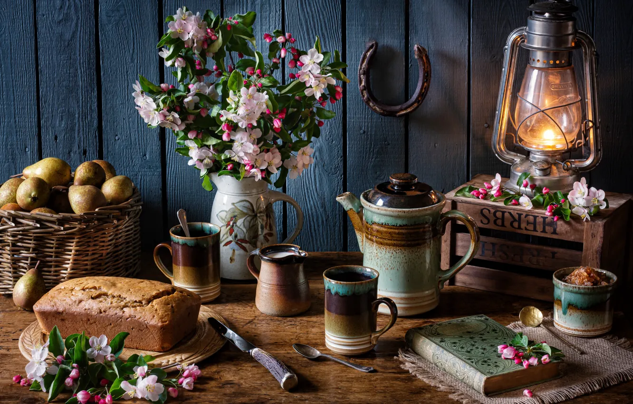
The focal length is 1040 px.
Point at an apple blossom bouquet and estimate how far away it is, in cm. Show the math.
Position in the image: (240, 98)
Edge pixels: (140, 75), (322, 125)
Size in pixels = sqrt((322 - 140)^2 + (125 - 75)^2) = 189 px
Actual size ≈ 24.8 cm
Distance from the camera = focal length * actual size / size in pixels = 1040 * 24.8 / 189 = 136.5 cm
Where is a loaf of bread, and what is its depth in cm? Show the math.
Position in the image: (120, 310)
Edge pixels: (35, 304), (197, 315)
Size in pixels = sqrt((197 - 35)^2 + (315 - 304)^2) = 162 px
Actual size ≈ 19.4 cm
Distance from the camera = focal length * actual size / size in pixels = 1040 * 19.4 / 162 = 124.5 cm
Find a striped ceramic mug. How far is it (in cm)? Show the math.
Position in the image: (353, 309)
Edge pixels: (351, 265), (356, 354)
Size in pixels = sqrt((356 - 351)^2 + (354 - 265)^2) = 89 px
Actual size ≈ 10.4 cm
Distance from the camera = focal length * actual size / size in pixels = 1040 * 10.4 / 89 = 121.5 cm
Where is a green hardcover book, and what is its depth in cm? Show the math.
Position in the image: (476, 354)
Edge pixels: (407, 331), (555, 378)
Size in pixels = sqrt((555 - 407)^2 + (378 - 331)^2) = 155 px
Actual size ≈ 17.6 cm
Distance from the camera = focal length * actual size / size in pixels = 1040 * 17.6 / 155 = 118.1 cm
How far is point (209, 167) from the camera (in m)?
1.398
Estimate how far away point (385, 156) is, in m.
1.575
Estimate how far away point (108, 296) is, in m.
1.257
